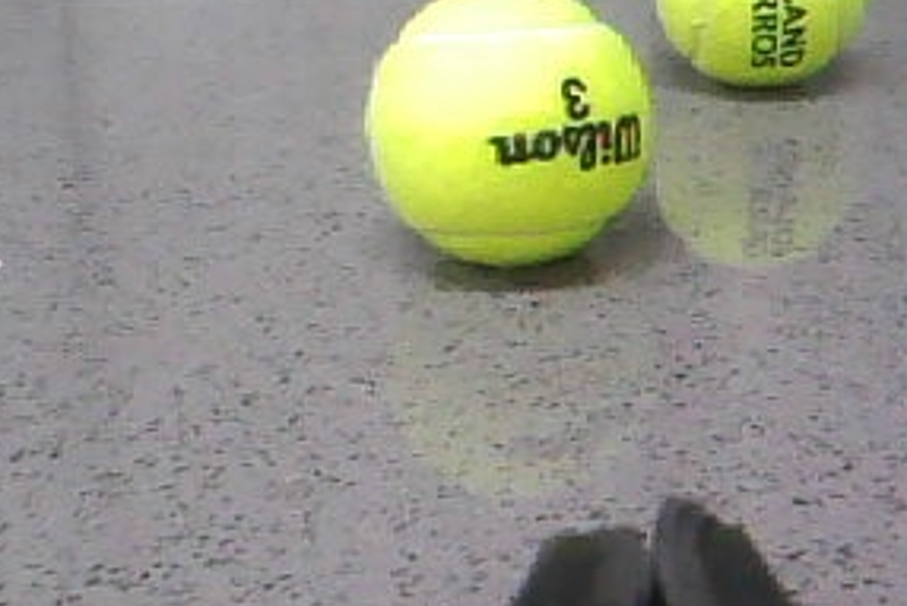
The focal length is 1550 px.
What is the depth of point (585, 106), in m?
0.353
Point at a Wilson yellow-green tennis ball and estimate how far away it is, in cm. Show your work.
Location: (508, 109)
Opposite edges: (407, 23), (604, 221)
Size in the image = √((604 - 407)² + (221 - 23)²) = 279 px
Physical size ≈ 6.5 cm
Depth = focal length × physical size / size in the image = 1550 × 6.5 / 279 = 36.1 cm
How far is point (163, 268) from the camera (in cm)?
38.8
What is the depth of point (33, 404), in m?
0.323
